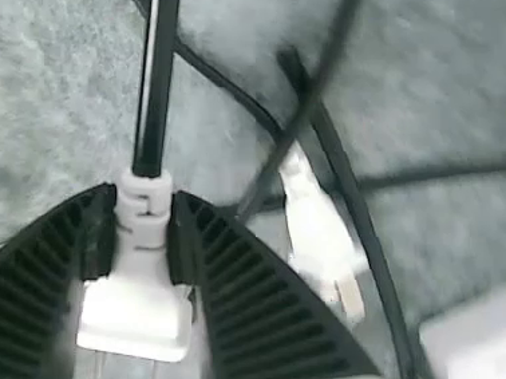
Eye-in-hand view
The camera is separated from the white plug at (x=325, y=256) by 17.1 cm.
